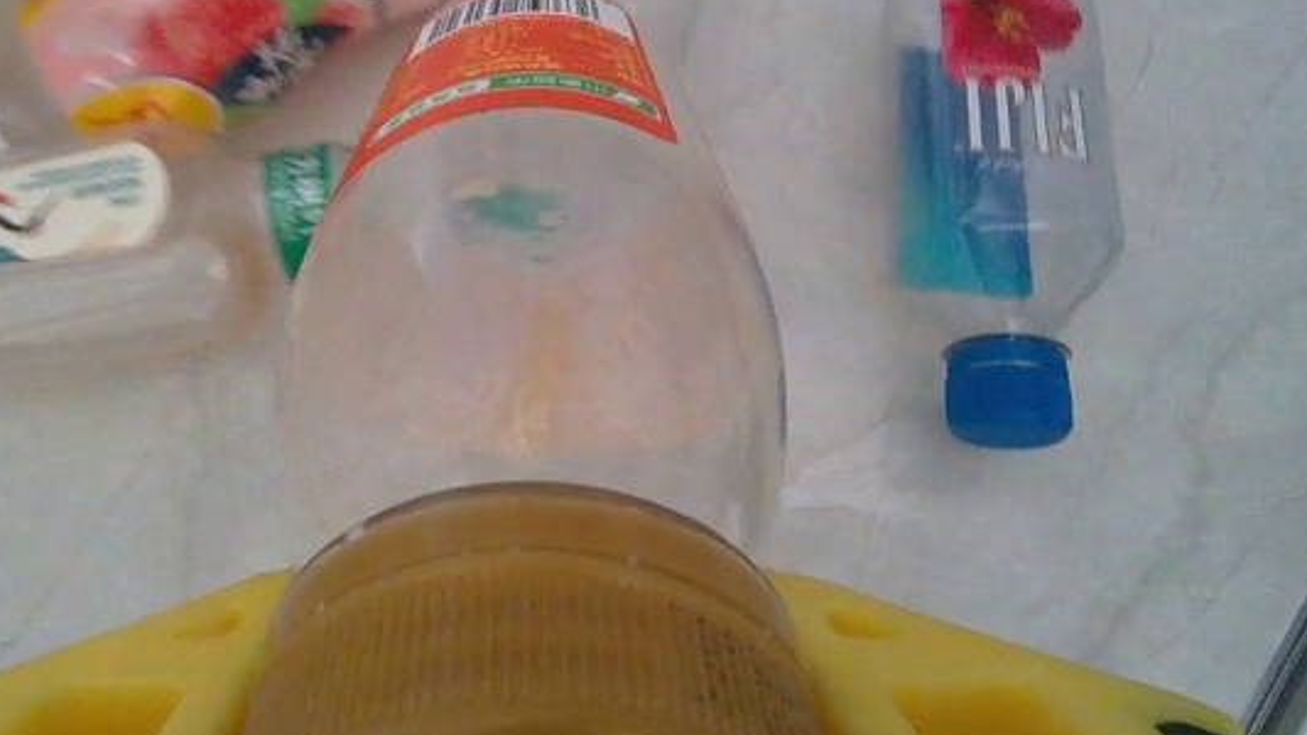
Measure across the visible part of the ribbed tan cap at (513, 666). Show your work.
Physical size ≈ 3.9 cm
Edges: (261, 666), (803, 666)
Size in pixels = 803 - 261 = 542 px
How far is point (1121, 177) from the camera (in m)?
0.313
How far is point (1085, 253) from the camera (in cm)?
25.2
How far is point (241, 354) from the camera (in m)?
0.295
